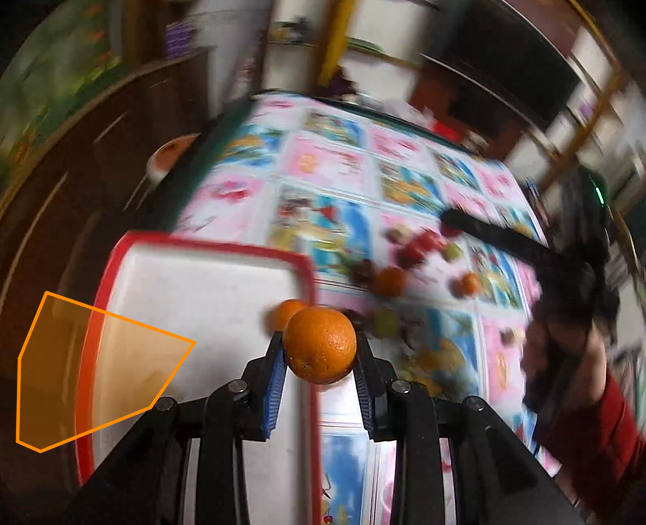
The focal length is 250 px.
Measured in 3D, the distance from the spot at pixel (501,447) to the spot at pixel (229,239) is 273 millimetres.
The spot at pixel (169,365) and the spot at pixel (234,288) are 94 millimetres apart.
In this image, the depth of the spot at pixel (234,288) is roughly 225 millimetres.
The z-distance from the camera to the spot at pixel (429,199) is 388 millimetres.
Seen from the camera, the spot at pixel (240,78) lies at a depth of 1070 millimetres.
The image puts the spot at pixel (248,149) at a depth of 336 millimetres.
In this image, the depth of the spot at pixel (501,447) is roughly 44 millimetres.
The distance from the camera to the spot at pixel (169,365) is 168 millimetres.
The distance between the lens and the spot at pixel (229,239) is 256 millimetres.
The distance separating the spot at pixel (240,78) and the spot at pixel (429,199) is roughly 1315 millimetres.
